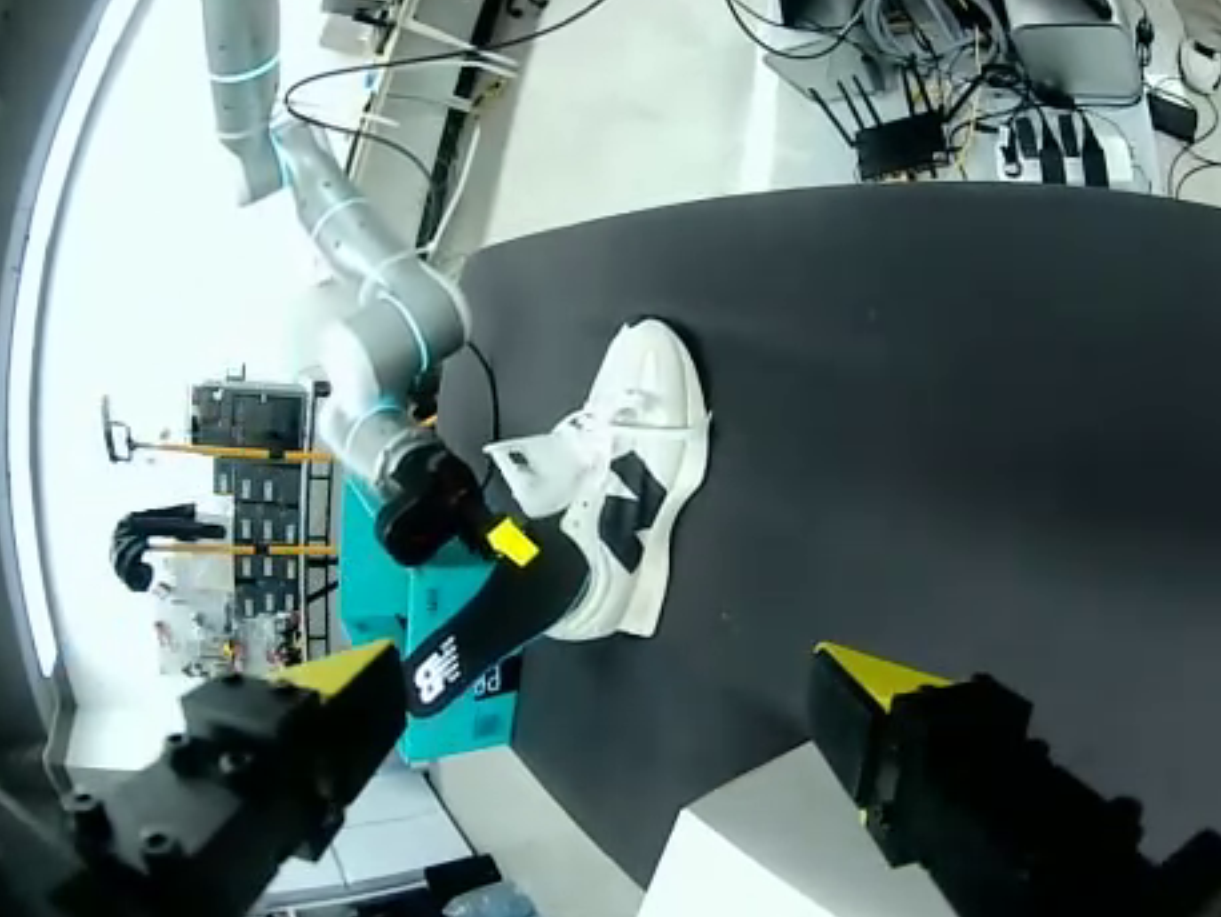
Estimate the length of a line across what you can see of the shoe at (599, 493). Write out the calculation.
Real span: about 15.1 cm
Endpoints: (532, 517), (708, 456)
Apparent span = sqrt((708 - 532)^2 + (517 - 456)^2) = 186 px
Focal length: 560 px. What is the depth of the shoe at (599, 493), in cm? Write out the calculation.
Depth = focal length * real span / apparent span = 560 * 15.1 / 186 = 45.5 cm
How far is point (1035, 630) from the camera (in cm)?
24.4
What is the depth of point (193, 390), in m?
2.277
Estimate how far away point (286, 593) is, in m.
2.674
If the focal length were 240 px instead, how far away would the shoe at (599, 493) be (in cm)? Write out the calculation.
Depth = focal length * real span / apparent span = 240 * 15.1 / 186 = 19.5 cm
